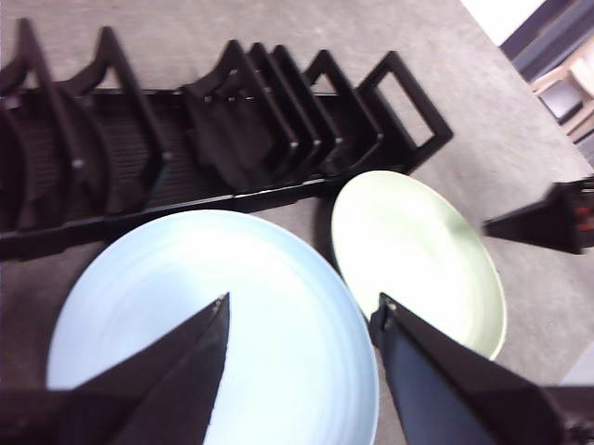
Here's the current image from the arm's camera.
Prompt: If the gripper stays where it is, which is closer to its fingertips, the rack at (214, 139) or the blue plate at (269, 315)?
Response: the blue plate

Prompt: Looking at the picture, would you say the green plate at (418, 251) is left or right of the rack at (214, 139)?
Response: right

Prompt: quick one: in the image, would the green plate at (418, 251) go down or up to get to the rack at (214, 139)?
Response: up

